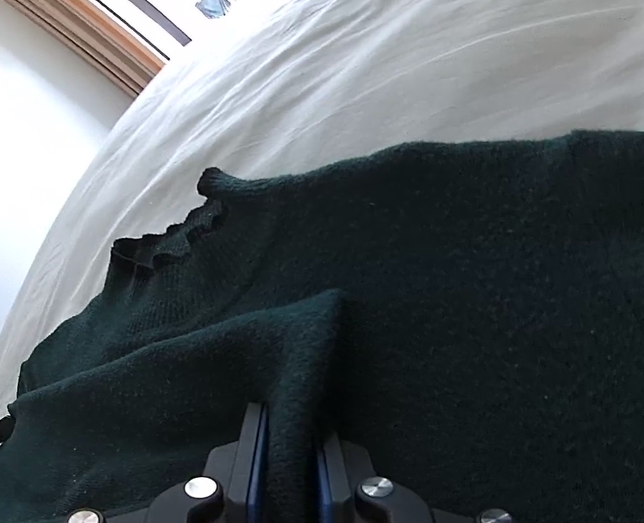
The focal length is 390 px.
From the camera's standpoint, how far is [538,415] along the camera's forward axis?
0.076m

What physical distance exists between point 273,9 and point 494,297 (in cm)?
75.1

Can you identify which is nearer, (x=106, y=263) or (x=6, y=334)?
(x=106, y=263)

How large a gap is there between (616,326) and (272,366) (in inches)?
3.91

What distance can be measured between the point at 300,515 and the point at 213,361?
0.068 metres

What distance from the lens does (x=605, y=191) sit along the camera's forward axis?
0.286ft

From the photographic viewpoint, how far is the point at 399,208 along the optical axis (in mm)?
135

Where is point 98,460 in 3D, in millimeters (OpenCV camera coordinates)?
(-99, 87, 133)

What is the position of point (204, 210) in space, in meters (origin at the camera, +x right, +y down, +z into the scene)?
(-0.065, -0.029, 0.208)

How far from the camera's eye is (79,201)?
24.03 inches

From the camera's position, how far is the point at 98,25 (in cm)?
160.1

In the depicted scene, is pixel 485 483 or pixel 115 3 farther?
pixel 115 3

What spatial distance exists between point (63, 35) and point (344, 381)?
97.43 inches

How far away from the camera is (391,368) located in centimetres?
10.8

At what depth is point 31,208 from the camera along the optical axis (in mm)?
1275

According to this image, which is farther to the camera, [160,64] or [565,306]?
[160,64]

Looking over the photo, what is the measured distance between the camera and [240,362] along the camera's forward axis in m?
0.125

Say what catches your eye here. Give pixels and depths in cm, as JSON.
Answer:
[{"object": "dark green sweater", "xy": [513, 279], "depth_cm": 9.7}]
